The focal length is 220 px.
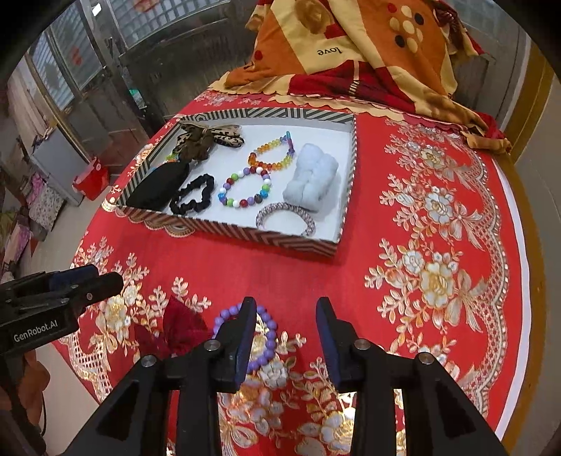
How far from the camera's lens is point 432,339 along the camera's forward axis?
16.6 cm

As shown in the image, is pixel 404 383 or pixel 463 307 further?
pixel 463 307

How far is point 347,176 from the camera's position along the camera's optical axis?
25.1cm

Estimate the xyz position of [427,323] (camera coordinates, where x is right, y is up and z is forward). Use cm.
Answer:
(14.7, -7.6, 17.4)

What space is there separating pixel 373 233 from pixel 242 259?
0.147 meters

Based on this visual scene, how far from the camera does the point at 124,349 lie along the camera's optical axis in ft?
0.645

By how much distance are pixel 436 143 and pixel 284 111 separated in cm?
27.7

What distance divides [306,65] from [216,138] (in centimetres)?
30.7

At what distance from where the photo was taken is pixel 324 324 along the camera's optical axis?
0.326ft

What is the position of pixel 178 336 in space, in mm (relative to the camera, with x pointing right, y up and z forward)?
(-102, -86, 182)

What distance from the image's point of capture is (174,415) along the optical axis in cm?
15.9

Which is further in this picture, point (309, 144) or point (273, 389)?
point (309, 144)

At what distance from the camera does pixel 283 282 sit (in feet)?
0.703

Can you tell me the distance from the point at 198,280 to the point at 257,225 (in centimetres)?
9.1

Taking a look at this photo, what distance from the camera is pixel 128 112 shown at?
2.629 ft

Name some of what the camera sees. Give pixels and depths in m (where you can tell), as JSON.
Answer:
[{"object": "striped tray", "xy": [223, 231], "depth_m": 0.225}, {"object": "purple bead bracelet", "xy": [264, 337]}, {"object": "black scrunchie", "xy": [193, 194], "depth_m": 0.280}, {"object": "multicoloured bead bracelet", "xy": [245, 188]}, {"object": "red floral tablecloth", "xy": [438, 274], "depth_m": 0.193}, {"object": "dark red bow", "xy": [176, 331], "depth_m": 0.184}]

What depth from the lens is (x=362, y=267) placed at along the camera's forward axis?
0.211 metres

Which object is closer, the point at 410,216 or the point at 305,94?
the point at 410,216
